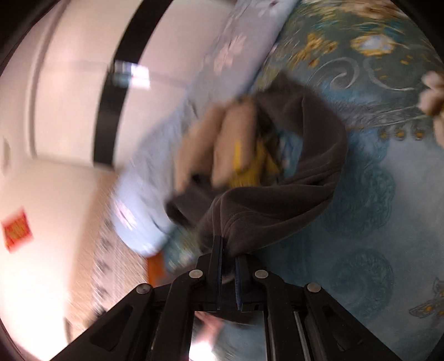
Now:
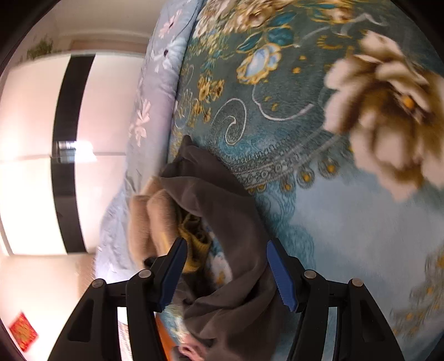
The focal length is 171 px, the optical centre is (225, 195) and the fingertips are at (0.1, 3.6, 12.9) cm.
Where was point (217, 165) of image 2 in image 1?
[318, 100]
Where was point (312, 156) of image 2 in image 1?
[407, 121]
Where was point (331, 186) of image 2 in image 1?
[417, 147]
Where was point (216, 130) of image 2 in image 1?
[321, 76]
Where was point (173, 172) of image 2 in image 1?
[267, 94]
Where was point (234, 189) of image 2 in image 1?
[334, 117]
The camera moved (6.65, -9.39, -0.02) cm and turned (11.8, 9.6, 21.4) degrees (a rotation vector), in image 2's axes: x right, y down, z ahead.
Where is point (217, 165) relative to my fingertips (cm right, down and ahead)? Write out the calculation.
In image 1: (318, 100)
Lens distortion: too large to triangulate
Depth ≈ 26.0 cm
Right of the camera = (x − centre x) × depth ÷ focal length = (217 − 225) × 26.0 ÷ 171 = -1.2 cm
Down from the camera = (y − centre y) × depth ÷ focal length = (165 − 195) × 26.0 ÷ 171 = -4.6 cm
From the fingertips = (right, down, depth) − fingertips = (-1.2, -4.6, 26.0) − (0.1, 3.6, 12.9) = (-1.3, -8.2, 13.1) cm
If I closed now, would that point be between the fingertips? no
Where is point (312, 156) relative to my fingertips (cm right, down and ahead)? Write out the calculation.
In image 1: (407, 121)
Lens distortion: too large to triangulate
Depth ≈ 15.0 cm
Right of the camera ≈ 8.5 cm
Down from the camera ≈ -3.9 cm
From the fingertips = (right, down, depth) − fingertips = (8.5, -3.9, 15.0) − (0.1, 3.6, 12.9) = (8.4, -7.5, 2.1) cm
If I closed now, would that point be between the fingertips? no
